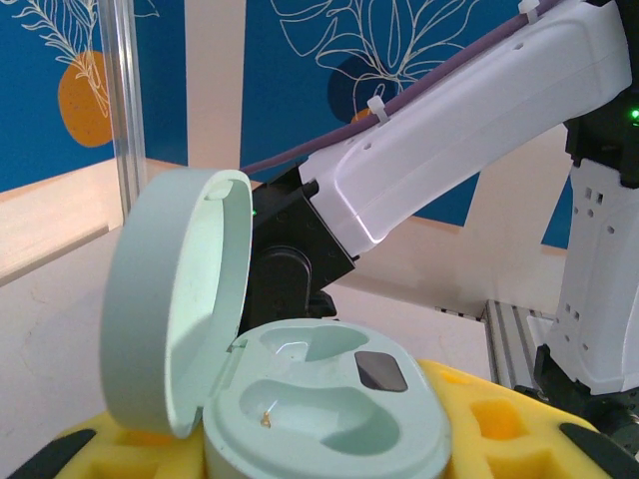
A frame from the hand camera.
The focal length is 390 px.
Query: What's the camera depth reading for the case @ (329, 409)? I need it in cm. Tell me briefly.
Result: Close to 7.4 centimeters.
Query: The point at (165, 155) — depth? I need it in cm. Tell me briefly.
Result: Depth: 77.6 centimeters.
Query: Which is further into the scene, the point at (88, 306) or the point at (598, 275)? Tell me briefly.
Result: The point at (88, 306) is farther.
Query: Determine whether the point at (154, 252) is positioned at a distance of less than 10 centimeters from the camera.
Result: Yes.
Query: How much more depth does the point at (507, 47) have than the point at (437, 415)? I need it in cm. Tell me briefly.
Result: The point at (507, 47) is farther by 13.7 centimeters.
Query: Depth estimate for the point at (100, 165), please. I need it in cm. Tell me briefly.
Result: 73.3 centimeters from the camera.
